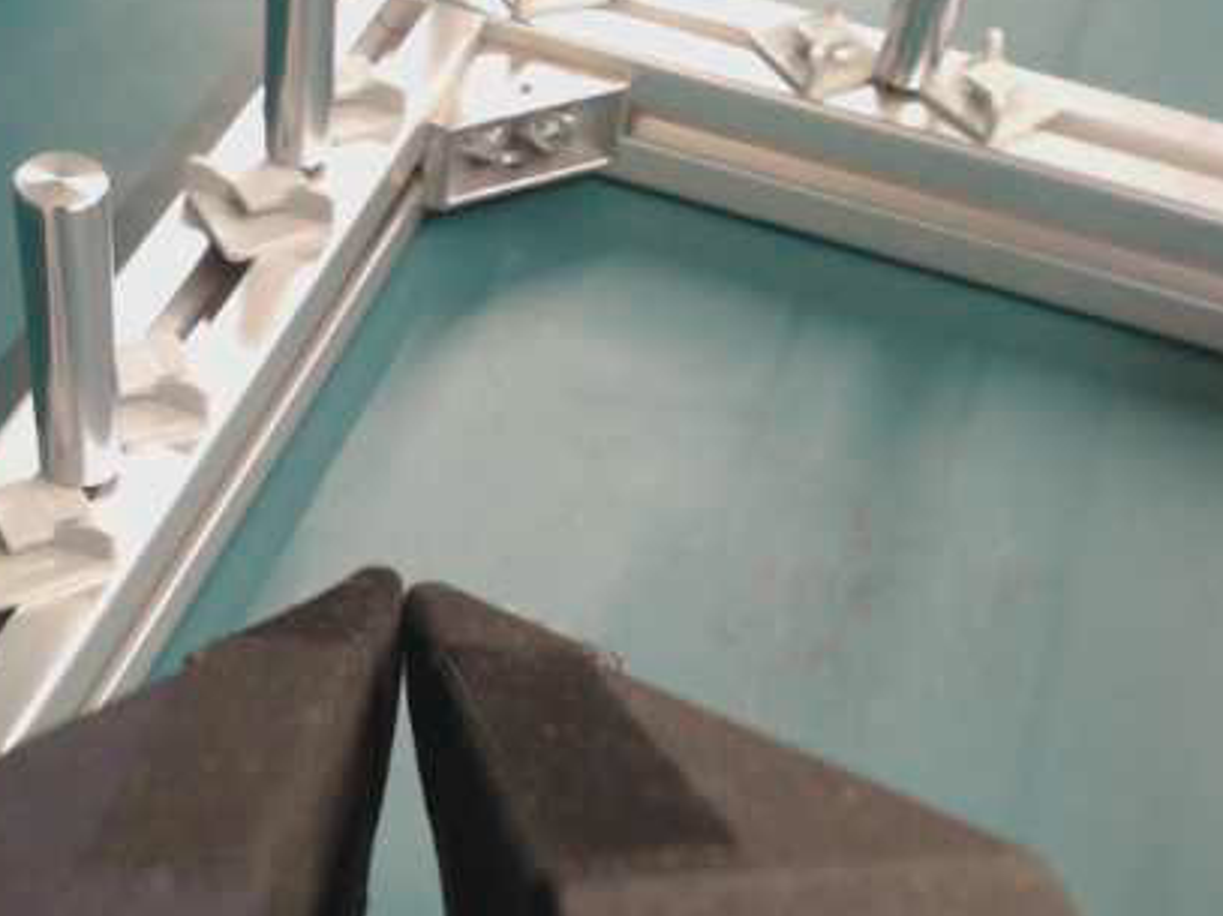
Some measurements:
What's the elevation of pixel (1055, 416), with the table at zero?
0.0 cm
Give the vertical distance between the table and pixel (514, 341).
0.0 cm
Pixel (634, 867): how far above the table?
16.4 cm
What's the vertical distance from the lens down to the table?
22.5 cm
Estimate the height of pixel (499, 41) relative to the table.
2.3 cm
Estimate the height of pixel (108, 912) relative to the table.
16.5 cm
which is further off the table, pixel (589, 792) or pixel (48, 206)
Pixel (589, 792)
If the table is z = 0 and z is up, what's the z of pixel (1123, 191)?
2.7 cm
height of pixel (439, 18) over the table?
2.5 cm
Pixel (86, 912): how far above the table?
16.5 cm
